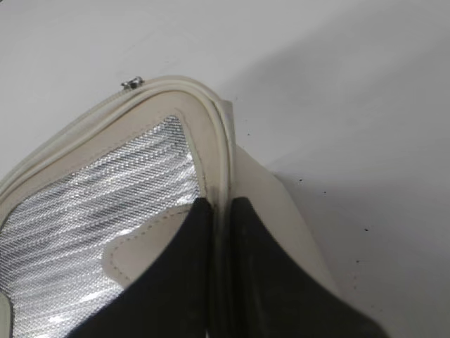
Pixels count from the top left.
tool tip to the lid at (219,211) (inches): 0.5
